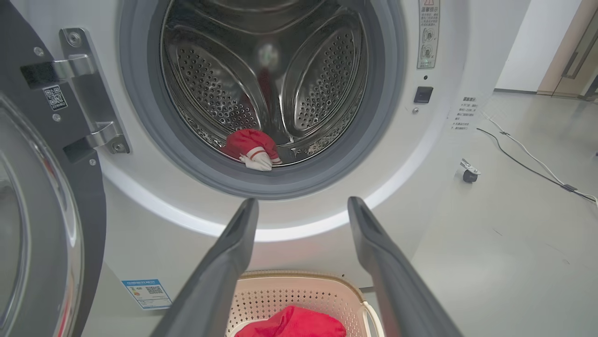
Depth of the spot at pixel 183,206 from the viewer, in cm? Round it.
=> 36
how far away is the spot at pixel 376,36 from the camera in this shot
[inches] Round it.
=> 11
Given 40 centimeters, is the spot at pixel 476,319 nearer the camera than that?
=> No.
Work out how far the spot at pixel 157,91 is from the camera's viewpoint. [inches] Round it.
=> 11
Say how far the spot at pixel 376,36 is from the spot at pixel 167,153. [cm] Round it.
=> 31
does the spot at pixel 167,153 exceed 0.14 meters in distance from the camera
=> Yes.
